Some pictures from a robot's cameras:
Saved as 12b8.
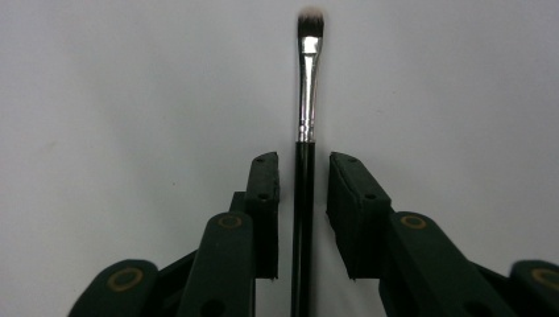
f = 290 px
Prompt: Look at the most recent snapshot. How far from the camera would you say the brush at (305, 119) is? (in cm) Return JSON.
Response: {"estimate_cm": 11.1}

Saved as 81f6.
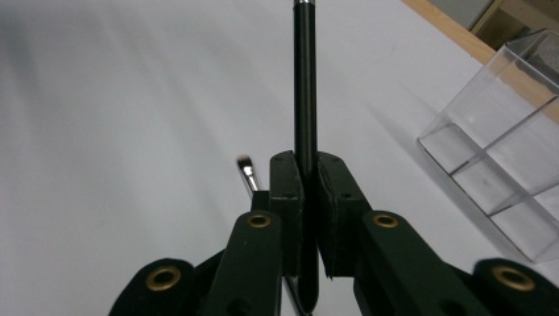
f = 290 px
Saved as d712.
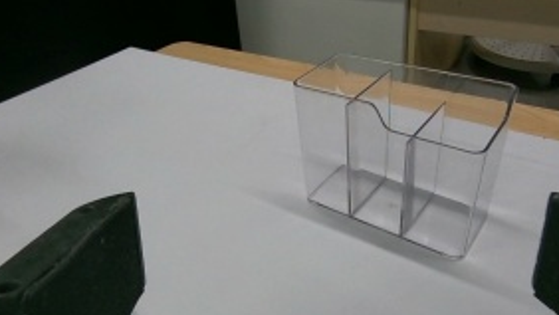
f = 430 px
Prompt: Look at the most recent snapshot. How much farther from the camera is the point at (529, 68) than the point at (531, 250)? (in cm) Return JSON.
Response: {"estimate_cm": 142.2}

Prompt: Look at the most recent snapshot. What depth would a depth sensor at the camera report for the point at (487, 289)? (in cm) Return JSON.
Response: {"estimate_cm": 25.1}

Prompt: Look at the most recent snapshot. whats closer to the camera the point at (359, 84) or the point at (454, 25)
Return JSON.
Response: {"estimate": "point at (359, 84)"}

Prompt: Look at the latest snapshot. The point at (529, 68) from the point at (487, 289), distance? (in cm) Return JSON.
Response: {"estimate_cm": 174.4}

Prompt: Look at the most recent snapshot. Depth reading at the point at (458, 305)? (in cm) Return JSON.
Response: {"estimate_cm": 24.3}

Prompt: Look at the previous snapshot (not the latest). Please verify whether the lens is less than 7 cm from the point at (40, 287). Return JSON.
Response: {"estimate": false}

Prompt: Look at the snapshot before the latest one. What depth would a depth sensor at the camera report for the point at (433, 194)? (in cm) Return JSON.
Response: {"estimate_cm": 22.9}

